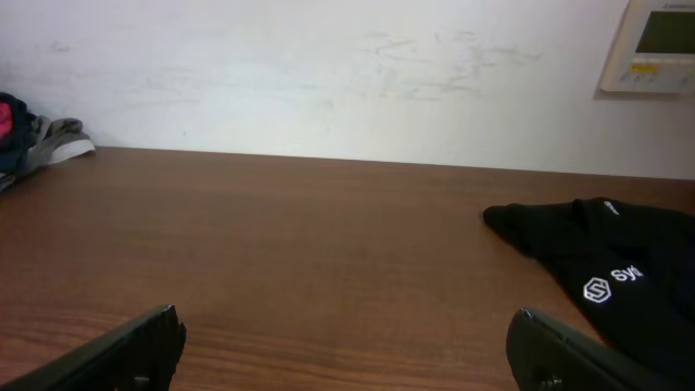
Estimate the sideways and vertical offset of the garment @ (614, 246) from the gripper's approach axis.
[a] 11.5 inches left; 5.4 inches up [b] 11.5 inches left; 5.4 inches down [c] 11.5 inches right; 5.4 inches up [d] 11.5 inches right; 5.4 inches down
d

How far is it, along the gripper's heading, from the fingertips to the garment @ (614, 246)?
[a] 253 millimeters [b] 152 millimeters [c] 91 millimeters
a

